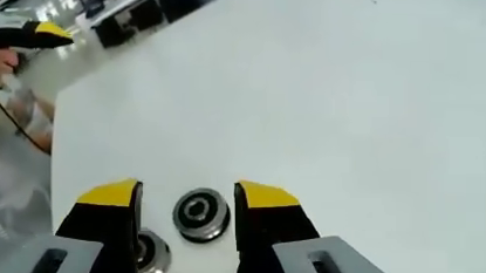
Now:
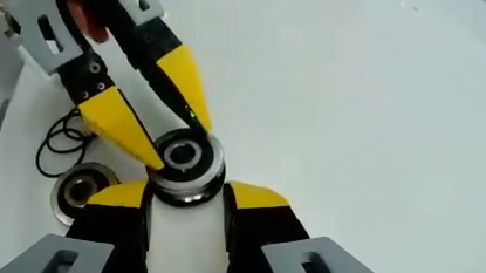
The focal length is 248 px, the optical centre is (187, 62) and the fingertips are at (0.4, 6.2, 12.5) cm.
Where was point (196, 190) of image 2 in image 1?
[213, 228]
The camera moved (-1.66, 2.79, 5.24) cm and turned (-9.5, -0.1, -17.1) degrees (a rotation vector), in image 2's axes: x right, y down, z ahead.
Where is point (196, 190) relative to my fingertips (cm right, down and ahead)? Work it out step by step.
Match in image 1: (213, 228)
Lens distortion: too large to triangulate
Depth ~ 10.9 cm
Right of the camera ~ 0.4 cm
Down from the camera ~ 6.2 cm
Offset = (right, down, depth) - fingertips = (0.4, 6.2, 10.9) - (0.4, 6.2, 12.5) = (0.0, 0.0, -1.6) cm
Would closing now pinch that exact spot? yes
